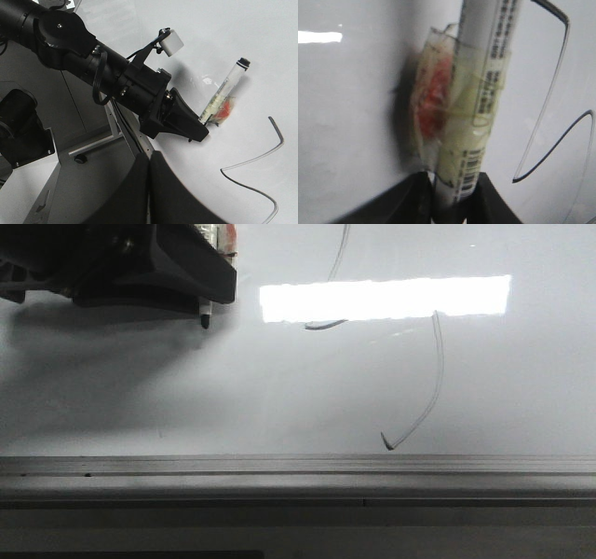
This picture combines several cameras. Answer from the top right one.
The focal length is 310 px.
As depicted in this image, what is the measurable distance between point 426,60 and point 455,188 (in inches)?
1.46

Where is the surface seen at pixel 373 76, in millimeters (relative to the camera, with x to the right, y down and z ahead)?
(-21, -10, 88)

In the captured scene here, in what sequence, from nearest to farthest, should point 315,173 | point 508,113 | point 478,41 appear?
point 478,41, point 315,173, point 508,113

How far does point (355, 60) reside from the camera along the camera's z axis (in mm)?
84

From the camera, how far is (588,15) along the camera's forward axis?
149 mm

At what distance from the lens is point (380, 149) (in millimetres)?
98

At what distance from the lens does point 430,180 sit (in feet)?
0.346

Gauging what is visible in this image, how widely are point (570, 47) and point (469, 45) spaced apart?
3.84 inches

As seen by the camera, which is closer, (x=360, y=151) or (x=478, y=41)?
(x=478, y=41)

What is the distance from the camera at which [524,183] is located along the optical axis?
0.169m

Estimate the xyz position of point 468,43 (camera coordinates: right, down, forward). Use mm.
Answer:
(5, -15, 70)

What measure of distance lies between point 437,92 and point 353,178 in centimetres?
4.1

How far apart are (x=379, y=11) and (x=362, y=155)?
0.139 feet

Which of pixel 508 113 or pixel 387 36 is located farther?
pixel 508 113

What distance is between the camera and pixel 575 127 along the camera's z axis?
0.184 meters

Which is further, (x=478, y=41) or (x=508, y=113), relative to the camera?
(x=508, y=113)

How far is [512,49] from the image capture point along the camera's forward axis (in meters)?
0.123

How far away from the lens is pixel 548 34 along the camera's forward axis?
0.440 feet

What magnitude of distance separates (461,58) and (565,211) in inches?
7.28

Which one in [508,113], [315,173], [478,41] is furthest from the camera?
[508,113]

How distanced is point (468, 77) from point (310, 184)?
0.055m

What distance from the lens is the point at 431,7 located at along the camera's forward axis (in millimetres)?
92

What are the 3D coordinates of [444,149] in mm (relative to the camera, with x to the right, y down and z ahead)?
(-1, 10, 83)
